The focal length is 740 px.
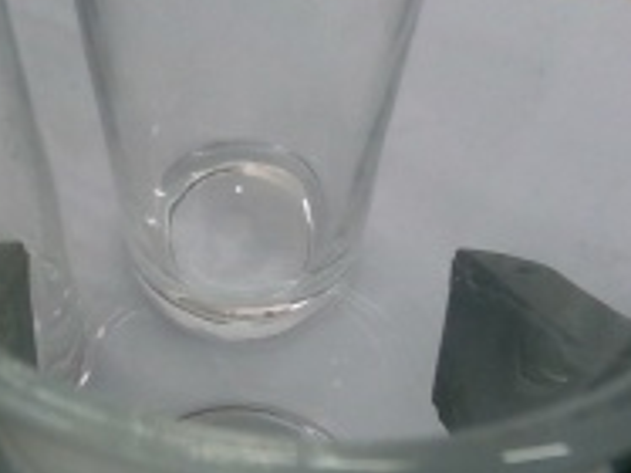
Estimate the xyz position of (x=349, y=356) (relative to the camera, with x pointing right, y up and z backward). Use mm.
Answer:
(7, -26, -161)

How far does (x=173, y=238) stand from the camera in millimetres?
163

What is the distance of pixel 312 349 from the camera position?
16.1 centimetres

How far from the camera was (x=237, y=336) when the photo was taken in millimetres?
161

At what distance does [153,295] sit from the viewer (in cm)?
16.1

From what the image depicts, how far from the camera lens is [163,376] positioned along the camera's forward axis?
15.2 cm

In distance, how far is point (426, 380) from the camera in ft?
0.506

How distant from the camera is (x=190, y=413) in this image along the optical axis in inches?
5.81

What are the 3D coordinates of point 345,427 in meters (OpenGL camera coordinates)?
(0.005, -0.037, -0.145)

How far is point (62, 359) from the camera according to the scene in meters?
0.141

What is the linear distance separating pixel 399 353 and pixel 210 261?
4.5 centimetres

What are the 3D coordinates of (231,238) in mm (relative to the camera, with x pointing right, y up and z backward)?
(-19, 0, -165)

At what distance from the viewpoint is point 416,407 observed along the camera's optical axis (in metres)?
0.149
